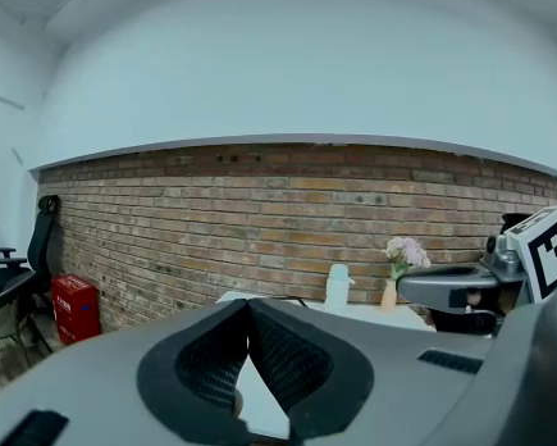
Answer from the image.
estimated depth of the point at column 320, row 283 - 32.1 in
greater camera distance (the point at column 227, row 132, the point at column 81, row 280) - The point at column 81, row 280
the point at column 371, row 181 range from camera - 31.4 in
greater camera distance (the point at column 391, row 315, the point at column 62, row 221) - The point at column 62, row 221
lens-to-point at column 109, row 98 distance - 31.4 in
